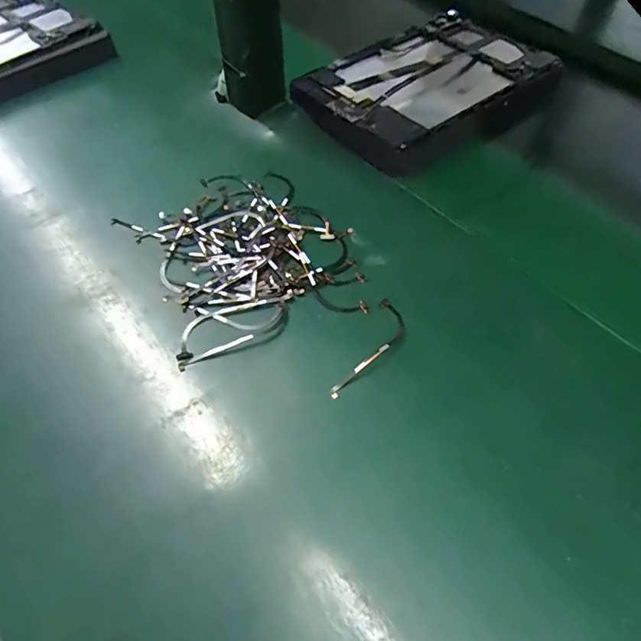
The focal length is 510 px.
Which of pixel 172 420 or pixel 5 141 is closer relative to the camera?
pixel 172 420

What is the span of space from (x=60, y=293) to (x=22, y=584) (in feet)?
0.62

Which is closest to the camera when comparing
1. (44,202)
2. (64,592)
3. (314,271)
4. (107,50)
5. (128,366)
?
(64,592)

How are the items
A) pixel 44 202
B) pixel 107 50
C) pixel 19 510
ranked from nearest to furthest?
pixel 19 510 → pixel 44 202 → pixel 107 50

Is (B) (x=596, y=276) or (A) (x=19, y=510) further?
(B) (x=596, y=276)

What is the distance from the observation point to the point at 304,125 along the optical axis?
460mm

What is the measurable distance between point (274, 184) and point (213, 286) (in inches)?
4.76

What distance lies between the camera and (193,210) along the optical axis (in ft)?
1.33

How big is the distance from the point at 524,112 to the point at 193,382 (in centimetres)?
39.1

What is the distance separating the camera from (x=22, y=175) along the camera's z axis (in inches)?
17.25

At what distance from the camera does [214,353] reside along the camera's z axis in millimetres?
333

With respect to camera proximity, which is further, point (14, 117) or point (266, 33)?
point (14, 117)

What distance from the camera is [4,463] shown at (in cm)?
29.7

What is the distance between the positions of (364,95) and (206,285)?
0.25 meters

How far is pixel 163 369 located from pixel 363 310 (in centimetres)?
13.9

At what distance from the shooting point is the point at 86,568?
0.26m

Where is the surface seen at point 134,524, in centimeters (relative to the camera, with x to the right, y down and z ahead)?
(-10.0, 10.9, 27.6)

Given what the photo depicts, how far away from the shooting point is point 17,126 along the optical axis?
0.49 metres

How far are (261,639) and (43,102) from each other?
51.9cm

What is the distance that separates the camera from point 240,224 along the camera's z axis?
1.297ft

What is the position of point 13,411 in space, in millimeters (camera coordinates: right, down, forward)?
(-190, 56, 318)

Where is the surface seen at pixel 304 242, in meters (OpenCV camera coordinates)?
(-0.013, -0.060, 0.384)

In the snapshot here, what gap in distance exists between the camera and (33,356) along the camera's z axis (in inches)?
13.34
